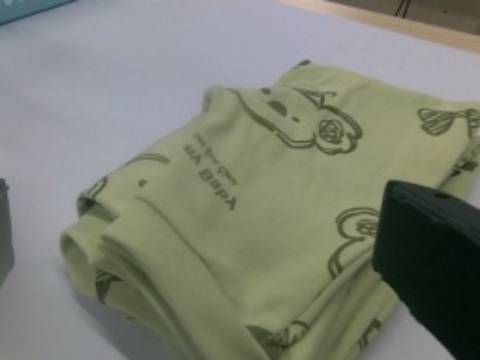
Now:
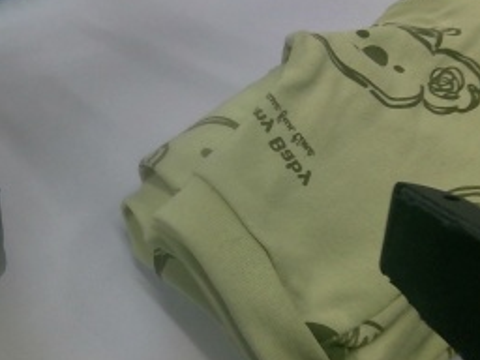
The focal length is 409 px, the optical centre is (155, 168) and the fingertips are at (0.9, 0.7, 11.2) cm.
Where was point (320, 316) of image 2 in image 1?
[255, 320]
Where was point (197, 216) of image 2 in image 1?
[144, 232]
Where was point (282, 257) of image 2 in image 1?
[219, 269]
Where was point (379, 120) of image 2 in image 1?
[286, 158]
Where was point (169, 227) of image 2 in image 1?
[118, 244]
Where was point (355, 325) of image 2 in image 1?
[285, 325]
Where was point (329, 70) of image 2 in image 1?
[242, 117]
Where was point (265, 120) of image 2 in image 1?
[194, 155]
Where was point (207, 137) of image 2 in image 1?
[142, 171]
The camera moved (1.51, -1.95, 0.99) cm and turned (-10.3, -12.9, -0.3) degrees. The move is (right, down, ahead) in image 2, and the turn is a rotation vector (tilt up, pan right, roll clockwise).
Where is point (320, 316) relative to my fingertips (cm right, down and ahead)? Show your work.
Same point in image 1: (255, 320)
Lens distortion: small
Without the rotation = (255, 320) rotated by (10.3, 12.9, 0.3) degrees = (352, 250)
Disparity in y = 250 - 316 = -66 px
Pixels from centre = 250 - 168 = 82 px
Depth = (focal length * move down - pixels from centre * move ahead) / disparity = (409 * (-1.95) - 82 * 0.99) / (-66) = (-797.55 - 81.18) / (-66) = -878.73 / (-66) = 13.3 cm
Right of the camera = (x - centre x) * depth / focal length = (320 - 155) * 13.3 / 409 = 5.4 cm
Down from the camera = (y - centre y) * depth / focal length = (316 - 168) * 13.3 / 409 = 4.8 cm
Offset = (right, down, depth) - fingertips = (5.4, 4.8, 13.3) - (0.9, 0.7, 11.2) = (4.5, 4.1, 2.1) cm
Would the fingertips close on that exact spot? no
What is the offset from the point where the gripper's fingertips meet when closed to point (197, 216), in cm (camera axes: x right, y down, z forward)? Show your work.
Same point in image 1: (144, 232)
Lens distortion: small
Without the rotation = (144, 232) rotated by (10.3, 12.9, 0.3) degrees = (237, 158)
Disparity in y = 158 - 216 = -58 px
Pixels from centre = 158 - 168 = -10 px
Depth = (focal length * move down - pixels from centre * move ahead) / disparity = (409 * (-1.95) - (-10) * 0.99) / (-58) = (-797.55 - (-9.9)) / (-58) = -787.65 / (-58) = 13.6 cm
Right of the camera = (x - centre x) * depth / focal length = (197 - 155) * 13.6 / 409 = 1.4 cm
Down from the camera = (y - centre y) * depth / focal length = (216 - 168) * 13.6 / 409 = 1.6 cm
Offset = (right, down, depth) - fingertips = (1.4, 1.6, 13.6) - (0.9, 0.7, 11.2) = (0.5, 0.9, 2.4) cm
Would the fingertips close on that exact spot? no
